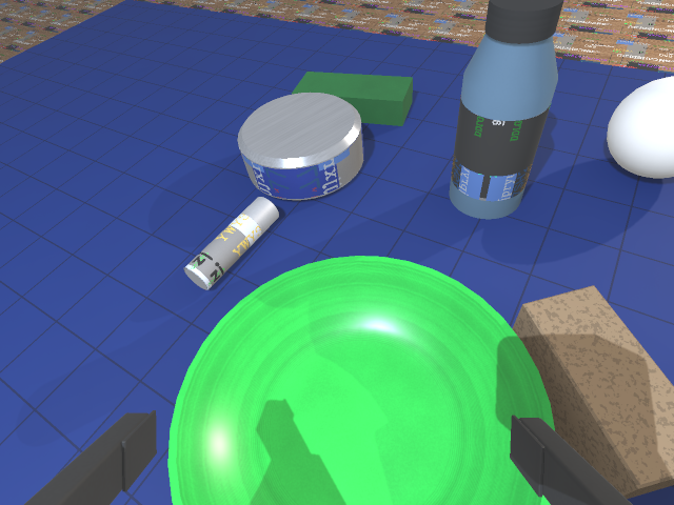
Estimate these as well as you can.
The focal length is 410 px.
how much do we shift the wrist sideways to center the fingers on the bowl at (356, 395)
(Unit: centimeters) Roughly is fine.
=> Right: 1 cm.
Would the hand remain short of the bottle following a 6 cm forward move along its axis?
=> Yes.
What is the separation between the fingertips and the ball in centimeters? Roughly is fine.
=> 23 cm.
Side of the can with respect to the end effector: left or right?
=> Left.
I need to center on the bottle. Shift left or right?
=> Right.
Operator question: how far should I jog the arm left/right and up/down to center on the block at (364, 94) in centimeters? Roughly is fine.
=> Right: 2 cm, then up: 16 cm.
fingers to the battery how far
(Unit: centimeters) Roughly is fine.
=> 15 cm.
